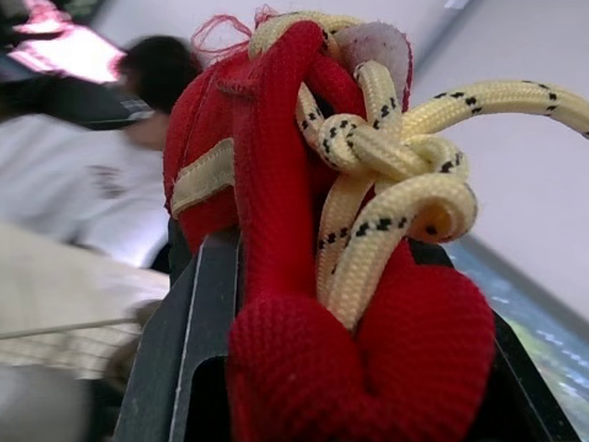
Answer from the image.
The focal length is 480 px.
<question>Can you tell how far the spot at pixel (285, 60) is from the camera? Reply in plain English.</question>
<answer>It's 7.4 centimeters away.</answer>
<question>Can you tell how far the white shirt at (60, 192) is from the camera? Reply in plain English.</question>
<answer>It's 95.7 centimeters away.</answer>
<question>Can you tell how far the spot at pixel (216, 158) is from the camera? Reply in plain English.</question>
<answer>It's 9.1 centimeters away.</answer>
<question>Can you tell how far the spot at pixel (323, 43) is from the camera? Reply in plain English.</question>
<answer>It's 8.3 centimeters away.</answer>
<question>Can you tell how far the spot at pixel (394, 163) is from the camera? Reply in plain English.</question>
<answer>It's 6.5 centimeters away.</answer>
